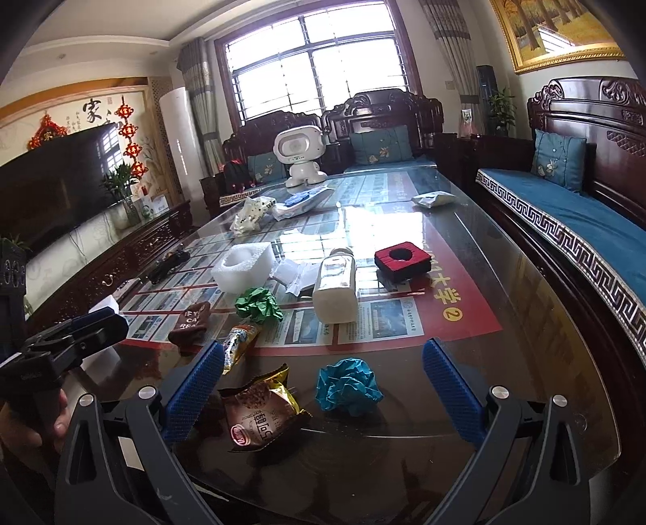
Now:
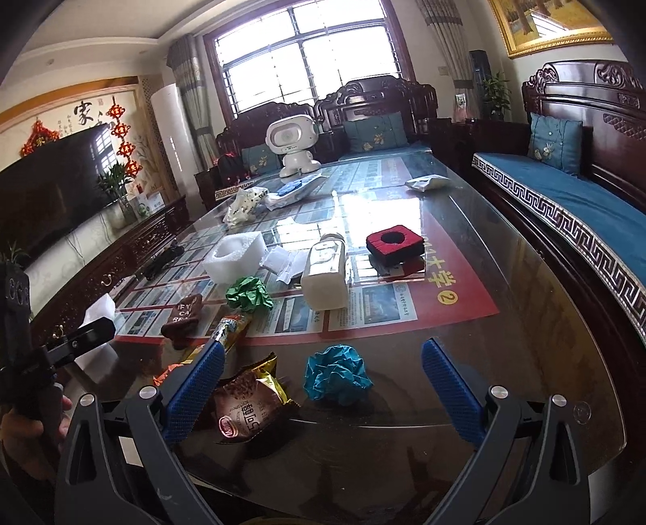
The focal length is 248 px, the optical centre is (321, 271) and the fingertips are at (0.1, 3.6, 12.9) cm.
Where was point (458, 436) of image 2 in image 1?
[458, 437]
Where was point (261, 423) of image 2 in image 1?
[274, 432]
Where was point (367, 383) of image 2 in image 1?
[378, 395]
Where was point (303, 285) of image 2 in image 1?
[315, 299]
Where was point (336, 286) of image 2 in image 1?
[347, 301]
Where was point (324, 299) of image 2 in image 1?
[335, 313]
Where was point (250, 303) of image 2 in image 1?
[260, 314]
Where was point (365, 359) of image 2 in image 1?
[375, 373]
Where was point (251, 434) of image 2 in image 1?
[264, 442]
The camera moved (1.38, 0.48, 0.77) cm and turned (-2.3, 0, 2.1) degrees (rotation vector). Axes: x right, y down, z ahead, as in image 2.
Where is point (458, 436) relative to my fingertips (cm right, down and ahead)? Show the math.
Same point in image 1: (458, 437)
Lens distortion: too large to triangulate
Estimated depth ≈ 13.6 cm
Right of the camera ≈ 10.4 cm
Down from the camera ≈ 12.6 cm
From the fingertips = (right, down, depth) − fingertips = (10.4, 12.6, 13.6) − (0.1, 3.6, 12.9) = (10.3, 9.0, 0.7) cm
Is that point where the fingertips would close? no
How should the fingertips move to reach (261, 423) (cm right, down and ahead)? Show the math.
Same point in image 1: (274, 432)
Lens distortion: too large to triangulate
Estimated depth ≈ 16.3 cm
Right of the camera ≈ -4.7 cm
Down from the camera ≈ 11.8 cm
From the fingertips = (right, down, depth) − fingertips = (-4.7, 11.8, 16.3) − (0.1, 3.6, 12.9) = (-4.8, 8.2, 3.4) cm
Is that point where the fingertips would close? no
